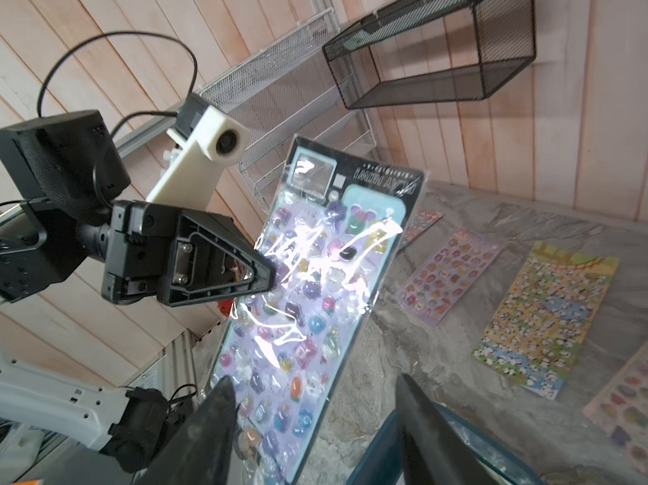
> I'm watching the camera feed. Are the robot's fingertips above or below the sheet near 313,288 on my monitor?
In the picture, the robot's fingertips are below the sheet near 313,288.
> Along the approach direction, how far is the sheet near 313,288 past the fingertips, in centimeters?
8.0 cm from the fingertips.
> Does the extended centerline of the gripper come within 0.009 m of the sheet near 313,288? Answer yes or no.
No
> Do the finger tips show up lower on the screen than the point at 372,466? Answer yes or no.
No.
